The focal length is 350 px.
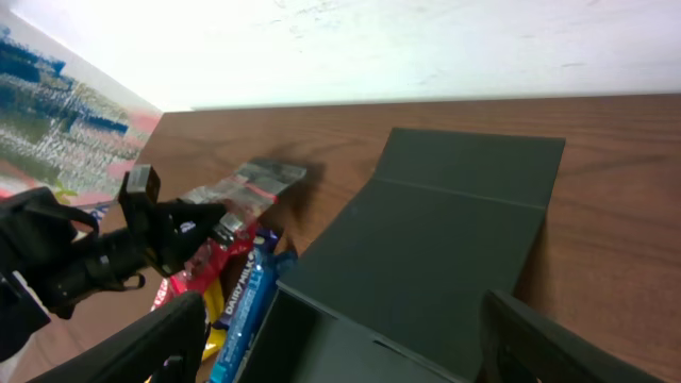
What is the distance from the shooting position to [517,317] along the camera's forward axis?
0.075 metres

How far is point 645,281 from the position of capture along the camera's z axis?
10.27 inches

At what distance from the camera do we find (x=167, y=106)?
1.047 metres

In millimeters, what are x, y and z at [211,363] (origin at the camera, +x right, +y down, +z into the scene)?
(-168, 232, 458)

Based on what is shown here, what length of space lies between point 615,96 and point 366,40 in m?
0.277

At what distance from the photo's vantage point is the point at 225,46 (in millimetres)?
606

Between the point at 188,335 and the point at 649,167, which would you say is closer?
the point at 188,335

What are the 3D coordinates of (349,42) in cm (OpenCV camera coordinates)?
(1.6, -19.8, 46.0)

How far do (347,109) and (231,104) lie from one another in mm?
392

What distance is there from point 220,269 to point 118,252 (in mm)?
152

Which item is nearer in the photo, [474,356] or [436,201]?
[474,356]

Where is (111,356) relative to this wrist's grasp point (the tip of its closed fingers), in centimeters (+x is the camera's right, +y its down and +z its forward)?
(-3.9, -0.6, -3.5)

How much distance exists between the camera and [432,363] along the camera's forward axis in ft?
0.799

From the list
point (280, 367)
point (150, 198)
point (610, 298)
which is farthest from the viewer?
point (150, 198)

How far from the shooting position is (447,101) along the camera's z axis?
43.8cm

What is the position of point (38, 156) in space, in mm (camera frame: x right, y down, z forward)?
(-826, -91, 946)

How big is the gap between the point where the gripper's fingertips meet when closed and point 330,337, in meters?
0.308

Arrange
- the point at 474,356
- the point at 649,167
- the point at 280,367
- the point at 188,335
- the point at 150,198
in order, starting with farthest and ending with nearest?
1. the point at 150,198
2. the point at 280,367
3. the point at 649,167
4. the point at 474,356
5. the point at 188,335

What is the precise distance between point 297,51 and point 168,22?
274 millimetres

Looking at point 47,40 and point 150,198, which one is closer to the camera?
point 150,198

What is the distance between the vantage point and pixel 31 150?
0.933 metres

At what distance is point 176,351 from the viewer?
79 mm

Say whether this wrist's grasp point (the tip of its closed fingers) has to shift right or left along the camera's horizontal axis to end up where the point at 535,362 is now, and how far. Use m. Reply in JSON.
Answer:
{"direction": "right", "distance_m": 0.040}

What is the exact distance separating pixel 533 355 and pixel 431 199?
31.6 centimetres

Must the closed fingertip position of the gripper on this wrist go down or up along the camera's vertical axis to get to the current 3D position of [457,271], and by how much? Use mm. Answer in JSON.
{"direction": "down", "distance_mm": 36}

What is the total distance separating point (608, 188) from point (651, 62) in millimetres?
125

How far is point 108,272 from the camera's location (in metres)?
0.364
